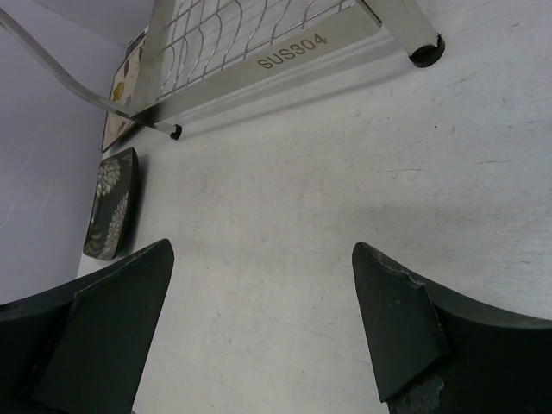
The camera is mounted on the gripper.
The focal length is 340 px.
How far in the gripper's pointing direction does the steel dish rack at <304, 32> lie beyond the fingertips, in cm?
15.7 centimetres

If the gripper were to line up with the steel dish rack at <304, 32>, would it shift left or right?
Right

